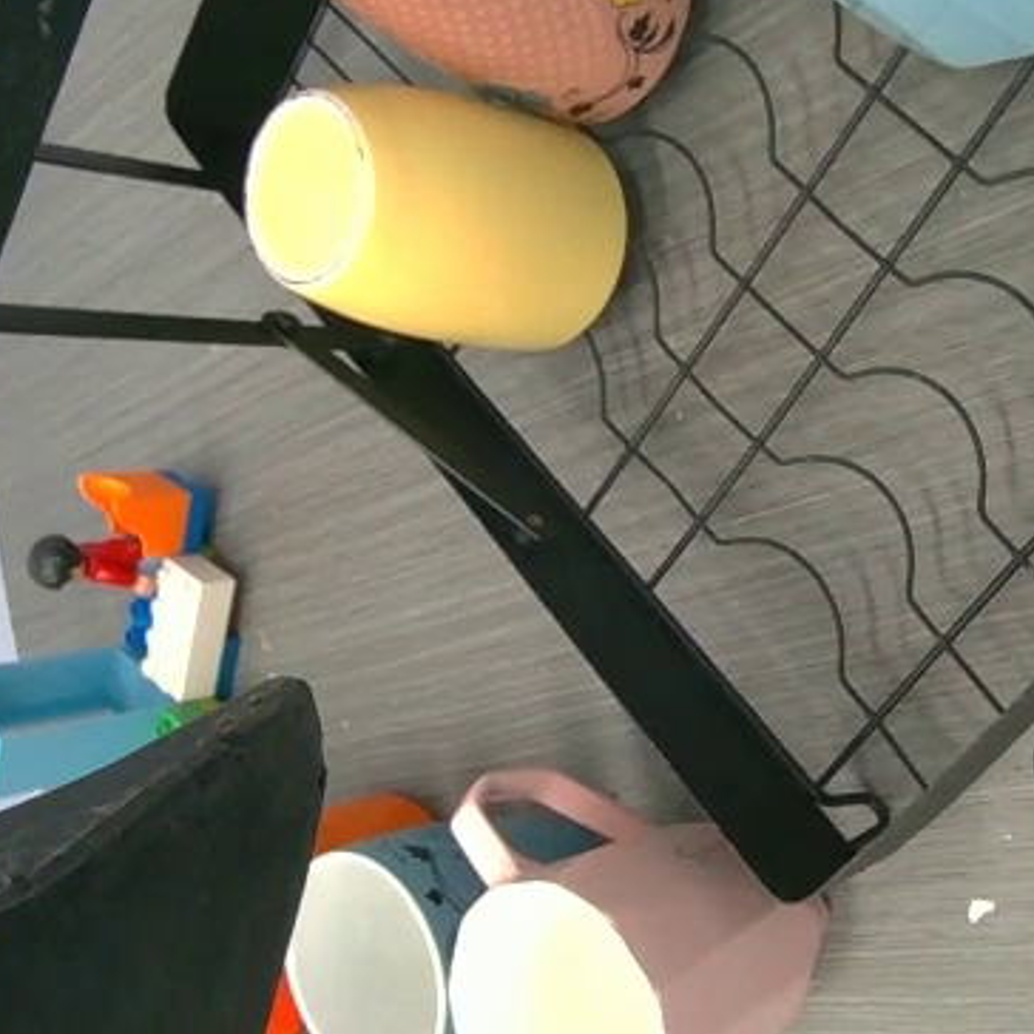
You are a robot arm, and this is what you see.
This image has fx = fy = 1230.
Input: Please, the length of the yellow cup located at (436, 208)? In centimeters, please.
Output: 11.9 centimeters
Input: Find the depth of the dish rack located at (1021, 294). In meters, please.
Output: 0.347 meters
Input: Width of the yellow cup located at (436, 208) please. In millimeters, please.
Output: 73 millimeters
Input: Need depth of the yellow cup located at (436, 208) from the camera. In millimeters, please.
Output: 357 millimeters
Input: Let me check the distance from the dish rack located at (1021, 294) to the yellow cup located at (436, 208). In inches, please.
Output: 6.7 inches
